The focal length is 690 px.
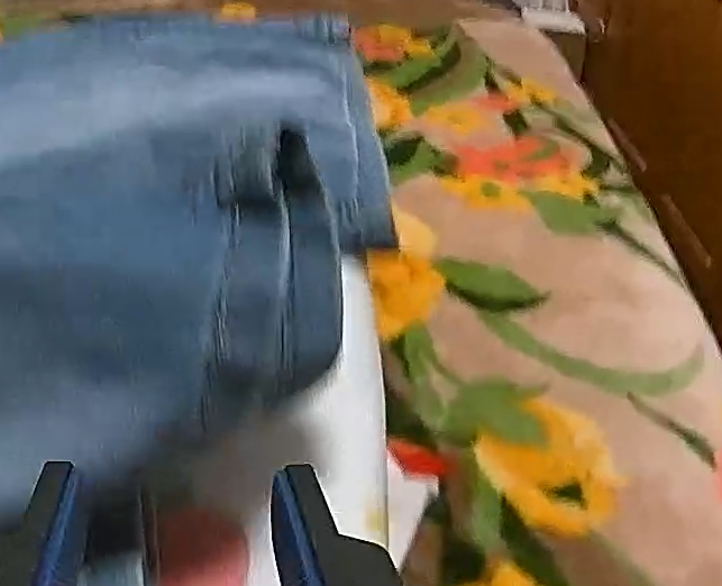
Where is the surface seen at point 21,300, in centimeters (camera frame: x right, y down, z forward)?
(-6.3, 0.1, 12.4)

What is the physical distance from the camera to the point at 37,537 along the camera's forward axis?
84 millimetres

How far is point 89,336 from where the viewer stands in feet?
0.415

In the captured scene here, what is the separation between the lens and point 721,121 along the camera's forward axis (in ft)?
4.529

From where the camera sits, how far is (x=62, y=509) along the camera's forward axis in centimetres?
9.1

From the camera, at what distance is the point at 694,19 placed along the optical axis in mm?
1434

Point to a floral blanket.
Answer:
(555, 353)

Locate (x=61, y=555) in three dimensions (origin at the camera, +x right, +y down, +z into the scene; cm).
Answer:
(-3.8, 3.5, 8.4)

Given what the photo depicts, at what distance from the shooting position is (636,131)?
1751mm

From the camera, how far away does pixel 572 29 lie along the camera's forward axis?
1.959 metres

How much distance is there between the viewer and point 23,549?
80 millimetres
